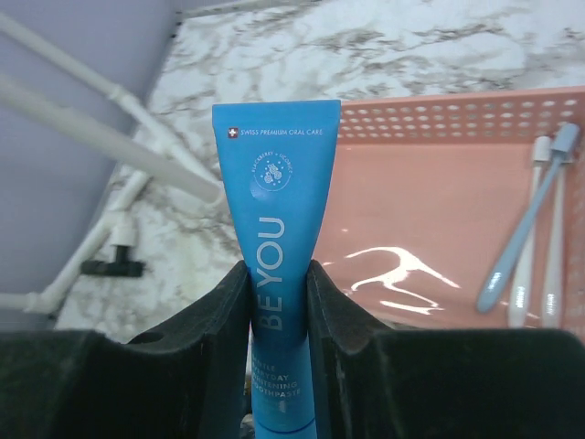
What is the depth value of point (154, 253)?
56.2 cm
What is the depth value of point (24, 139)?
58.6 cm
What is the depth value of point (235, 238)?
49.7 cm
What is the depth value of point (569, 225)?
31.4 cm
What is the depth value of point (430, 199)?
38.7 cm
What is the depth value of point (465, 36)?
42.8 cm
